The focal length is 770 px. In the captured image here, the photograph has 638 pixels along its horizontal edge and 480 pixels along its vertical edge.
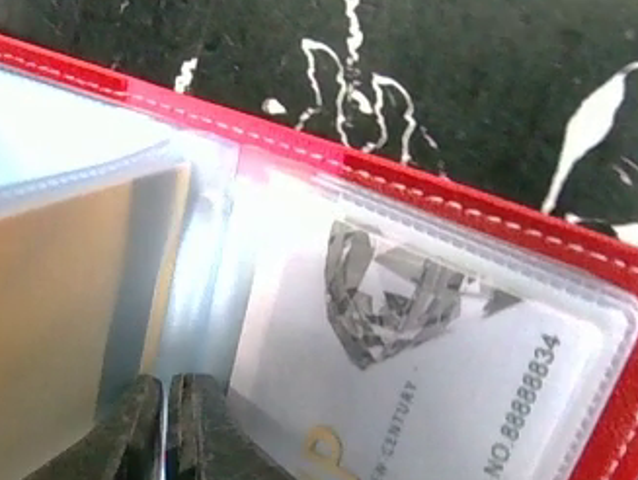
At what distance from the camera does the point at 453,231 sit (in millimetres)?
121

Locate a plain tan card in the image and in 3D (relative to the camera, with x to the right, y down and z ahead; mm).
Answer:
(41, 344), at (-41, 16, 110)

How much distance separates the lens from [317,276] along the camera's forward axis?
0.127 metres

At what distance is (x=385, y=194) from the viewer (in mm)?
125

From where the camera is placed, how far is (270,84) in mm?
131

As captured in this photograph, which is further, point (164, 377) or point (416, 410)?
point (164, 377)

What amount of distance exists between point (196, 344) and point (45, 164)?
45mm

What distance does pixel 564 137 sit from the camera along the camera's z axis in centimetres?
11.6

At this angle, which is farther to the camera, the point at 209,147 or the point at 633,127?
the point at 209,147

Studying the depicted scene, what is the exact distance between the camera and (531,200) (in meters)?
0.120

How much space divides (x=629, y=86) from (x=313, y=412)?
0.069 m

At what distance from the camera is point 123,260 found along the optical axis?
122 millimetres

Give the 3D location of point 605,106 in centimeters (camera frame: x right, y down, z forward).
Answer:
(3.9, -1.8, 11.3)

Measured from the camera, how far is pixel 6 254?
3.81 inches

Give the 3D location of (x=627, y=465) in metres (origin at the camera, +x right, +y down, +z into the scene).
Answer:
(0.046, 0.034, 0.121)

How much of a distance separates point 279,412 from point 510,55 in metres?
0.068

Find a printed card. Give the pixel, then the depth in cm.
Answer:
[441, 356], 12.0 cm
